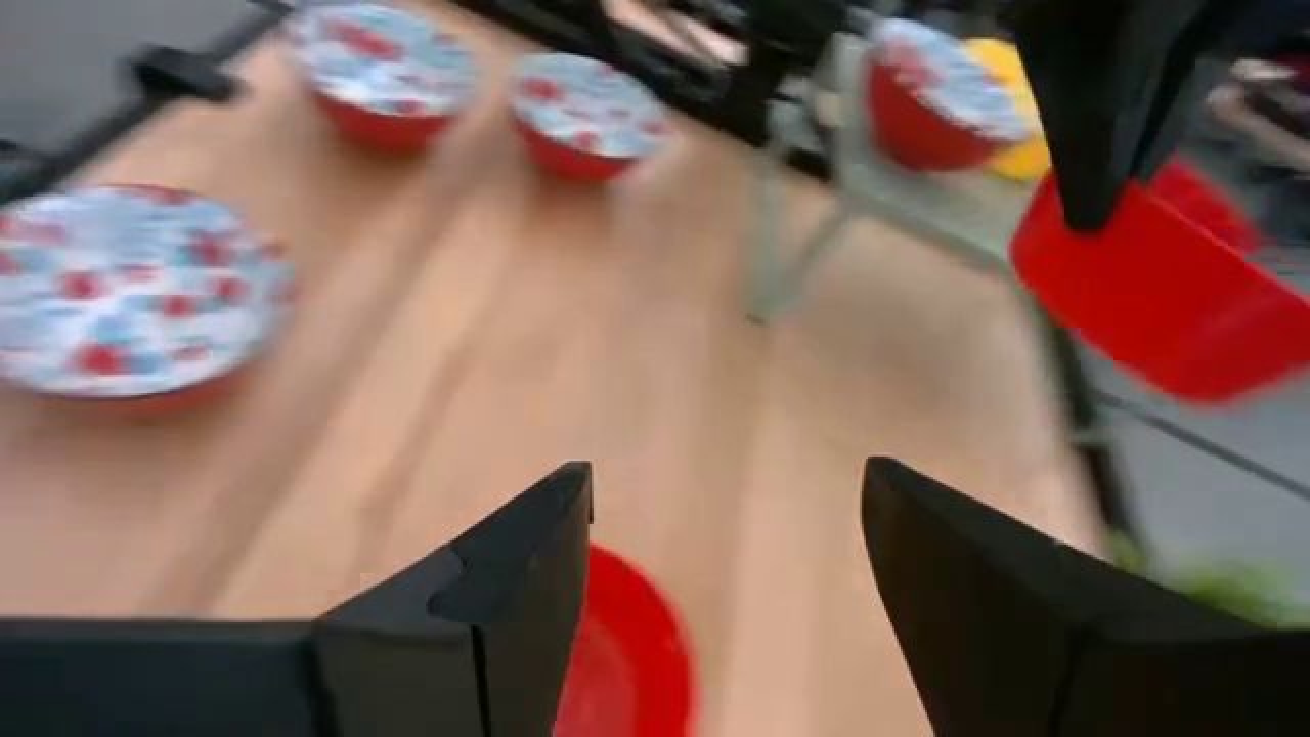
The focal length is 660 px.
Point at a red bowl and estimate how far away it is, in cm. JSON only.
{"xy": [922, 140], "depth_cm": 40.8}
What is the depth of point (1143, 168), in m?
0.211
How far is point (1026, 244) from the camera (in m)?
0.243
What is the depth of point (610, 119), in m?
0.528
